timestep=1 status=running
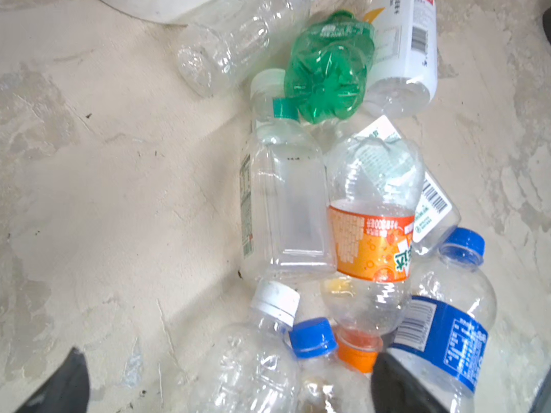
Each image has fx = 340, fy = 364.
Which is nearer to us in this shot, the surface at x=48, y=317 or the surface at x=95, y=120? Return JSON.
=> {"value": "surface at x=48, y=317"}
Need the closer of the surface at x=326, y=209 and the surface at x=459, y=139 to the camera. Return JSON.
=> {"value": "surface at x=326, y=209"}
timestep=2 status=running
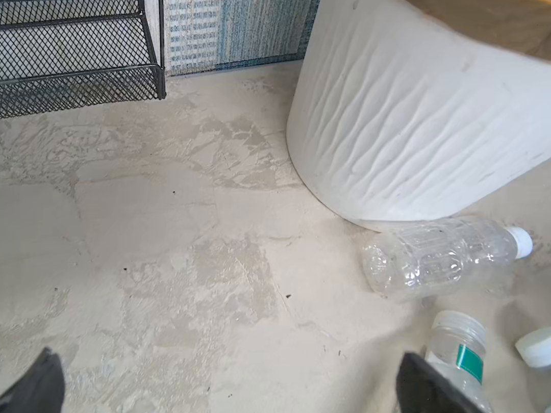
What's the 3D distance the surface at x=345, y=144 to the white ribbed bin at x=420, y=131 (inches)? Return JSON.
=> {"value_in": 2.7}
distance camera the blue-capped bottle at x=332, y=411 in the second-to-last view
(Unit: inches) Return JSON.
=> {"value_in": 9.2}
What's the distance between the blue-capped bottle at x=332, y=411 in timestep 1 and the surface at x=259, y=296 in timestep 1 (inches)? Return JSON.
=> {"value_in": 3.0}
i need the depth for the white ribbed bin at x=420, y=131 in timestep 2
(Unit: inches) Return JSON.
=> {"value_in": 10.1}
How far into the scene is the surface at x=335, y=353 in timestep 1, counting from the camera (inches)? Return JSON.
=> {"value_in": 10.8}
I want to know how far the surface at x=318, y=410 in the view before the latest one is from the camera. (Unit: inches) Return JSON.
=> {"value_in": 9.2}
